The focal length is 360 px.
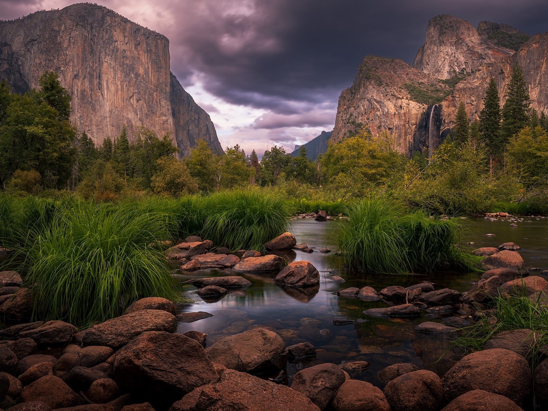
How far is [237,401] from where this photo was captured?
96.4 inches

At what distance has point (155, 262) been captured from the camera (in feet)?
18.4

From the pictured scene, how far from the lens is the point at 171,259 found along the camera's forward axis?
24.6 feet

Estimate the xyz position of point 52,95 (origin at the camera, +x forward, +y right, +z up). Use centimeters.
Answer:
(4566, -2689, 1339)

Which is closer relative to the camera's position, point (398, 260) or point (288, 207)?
point (398, 260)

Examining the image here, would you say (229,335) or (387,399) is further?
(229,335)

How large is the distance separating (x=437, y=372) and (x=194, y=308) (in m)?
3.71

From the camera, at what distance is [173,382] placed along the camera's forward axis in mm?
2897

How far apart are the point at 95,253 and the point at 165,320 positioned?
1.57 m

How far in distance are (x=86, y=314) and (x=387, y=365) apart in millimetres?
3865

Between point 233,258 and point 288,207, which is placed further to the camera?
point 288,207

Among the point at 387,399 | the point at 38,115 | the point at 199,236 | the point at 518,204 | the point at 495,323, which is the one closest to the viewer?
the point at 387,399

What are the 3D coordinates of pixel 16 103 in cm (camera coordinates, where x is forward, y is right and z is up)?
(4096, -2789, 1112)

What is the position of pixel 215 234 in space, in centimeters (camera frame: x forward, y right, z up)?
(1138, -182, -90)

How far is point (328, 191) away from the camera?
3471 centimetres

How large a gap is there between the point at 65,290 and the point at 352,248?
575cm

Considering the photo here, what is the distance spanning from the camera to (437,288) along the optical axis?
6830 millimetres

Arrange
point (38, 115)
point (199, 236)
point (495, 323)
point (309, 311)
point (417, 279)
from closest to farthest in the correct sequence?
point (495, 323) → point (309, 311) → point (417, 279) → point (199, 236) → point (38, 115)

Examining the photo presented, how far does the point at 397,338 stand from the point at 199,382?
2.67 meters

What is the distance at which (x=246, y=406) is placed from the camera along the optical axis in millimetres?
2414

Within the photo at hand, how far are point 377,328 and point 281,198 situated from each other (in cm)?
817

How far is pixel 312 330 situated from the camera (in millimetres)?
4883

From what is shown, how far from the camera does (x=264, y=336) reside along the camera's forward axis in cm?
393
